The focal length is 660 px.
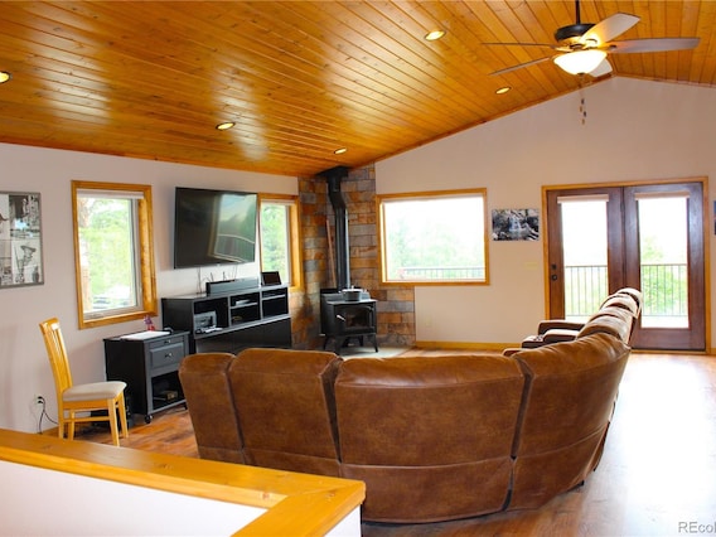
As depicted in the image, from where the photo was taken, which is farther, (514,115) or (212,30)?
(514,115)

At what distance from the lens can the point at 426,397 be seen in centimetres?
296

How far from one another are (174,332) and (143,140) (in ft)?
5.61

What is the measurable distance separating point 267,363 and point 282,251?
548cm

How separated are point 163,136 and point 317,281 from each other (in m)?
3.74

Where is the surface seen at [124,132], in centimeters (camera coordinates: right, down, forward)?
(-190, -110, 537)

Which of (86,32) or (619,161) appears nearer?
(86,32)

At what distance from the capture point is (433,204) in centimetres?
881

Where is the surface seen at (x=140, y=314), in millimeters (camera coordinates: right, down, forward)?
(-1996, 423, 6074)

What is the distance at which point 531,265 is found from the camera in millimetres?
8227

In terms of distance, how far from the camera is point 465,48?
5.36 meters

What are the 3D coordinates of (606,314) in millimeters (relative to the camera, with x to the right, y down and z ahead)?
(1622, 300, 4323)

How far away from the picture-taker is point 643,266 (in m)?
7.81

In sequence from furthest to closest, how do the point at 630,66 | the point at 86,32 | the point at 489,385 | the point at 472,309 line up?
1. the point at 472,309
2. the point at 630,66
3. the point at 86,32
4. the point at 489,385

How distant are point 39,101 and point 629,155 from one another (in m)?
6.27

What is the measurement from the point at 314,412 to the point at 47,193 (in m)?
3.29

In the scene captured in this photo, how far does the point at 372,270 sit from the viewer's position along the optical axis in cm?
908

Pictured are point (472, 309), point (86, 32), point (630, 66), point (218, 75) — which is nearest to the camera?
point (86, 32)

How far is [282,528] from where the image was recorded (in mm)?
1372

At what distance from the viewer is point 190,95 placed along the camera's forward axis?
4847 millimetres

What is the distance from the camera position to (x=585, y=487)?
3.79m

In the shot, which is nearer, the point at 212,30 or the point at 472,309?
the point at 212,30

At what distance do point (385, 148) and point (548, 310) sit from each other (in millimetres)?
2877
